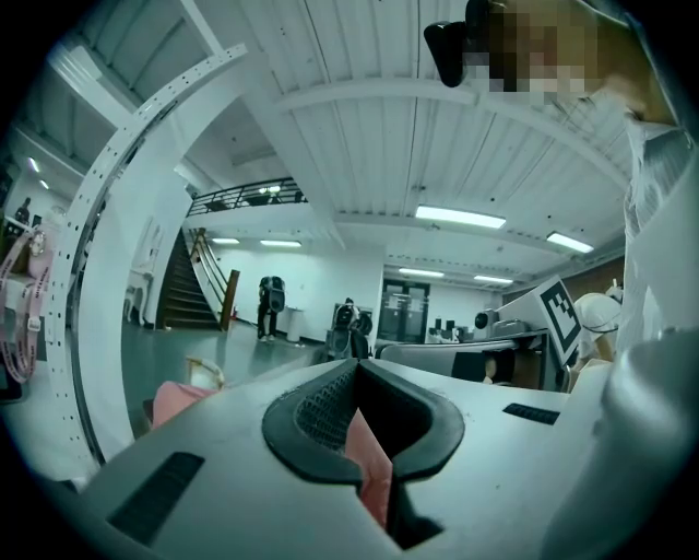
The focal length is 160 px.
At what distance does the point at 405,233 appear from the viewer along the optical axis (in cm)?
311.4

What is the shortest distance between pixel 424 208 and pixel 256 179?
424.4 cm

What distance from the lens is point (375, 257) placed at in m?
3.82

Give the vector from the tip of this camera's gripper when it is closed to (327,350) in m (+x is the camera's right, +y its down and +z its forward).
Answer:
(-0.505, 1.407, 3.038)

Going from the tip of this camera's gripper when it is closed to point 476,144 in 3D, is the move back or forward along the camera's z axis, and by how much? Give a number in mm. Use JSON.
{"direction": "forward", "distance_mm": 1024}

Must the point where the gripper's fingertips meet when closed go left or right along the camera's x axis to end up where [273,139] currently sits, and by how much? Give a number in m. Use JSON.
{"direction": "left", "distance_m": 0.777}

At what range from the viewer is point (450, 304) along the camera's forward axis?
14.857 ft

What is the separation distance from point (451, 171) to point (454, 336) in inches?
134.99

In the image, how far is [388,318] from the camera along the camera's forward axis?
4.72 meters

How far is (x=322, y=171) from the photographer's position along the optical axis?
1936mm

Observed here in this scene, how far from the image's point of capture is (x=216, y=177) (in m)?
3.51

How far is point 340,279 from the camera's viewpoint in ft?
12.25

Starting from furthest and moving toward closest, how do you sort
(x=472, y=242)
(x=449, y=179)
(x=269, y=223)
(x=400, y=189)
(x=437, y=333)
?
1. (x=437, y=333)
2. (x=269, y=223)
3. (x=472, y=242)
4. (x=400, y=189)
5. (x=449, y=179)

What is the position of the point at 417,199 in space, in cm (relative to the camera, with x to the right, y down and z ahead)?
(94.9, -113.0, 216.3)

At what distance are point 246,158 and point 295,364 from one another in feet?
14.56

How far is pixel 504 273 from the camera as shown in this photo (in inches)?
143.86

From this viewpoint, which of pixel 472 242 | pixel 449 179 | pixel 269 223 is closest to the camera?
pixel 449 179

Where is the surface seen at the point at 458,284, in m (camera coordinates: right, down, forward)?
(3.302, 0.217, 4.628)

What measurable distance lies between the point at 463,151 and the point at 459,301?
4378 millimetres

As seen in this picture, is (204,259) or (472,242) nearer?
(472,242)

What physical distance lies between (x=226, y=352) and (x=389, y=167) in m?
3.18

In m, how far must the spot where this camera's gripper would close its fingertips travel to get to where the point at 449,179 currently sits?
2.33

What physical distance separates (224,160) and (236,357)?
441.3 cm

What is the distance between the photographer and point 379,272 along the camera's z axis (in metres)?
3.75

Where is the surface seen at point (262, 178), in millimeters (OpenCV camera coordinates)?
(-2298, -2558, 3591)

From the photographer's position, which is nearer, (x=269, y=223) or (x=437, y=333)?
(x=269, y=223)
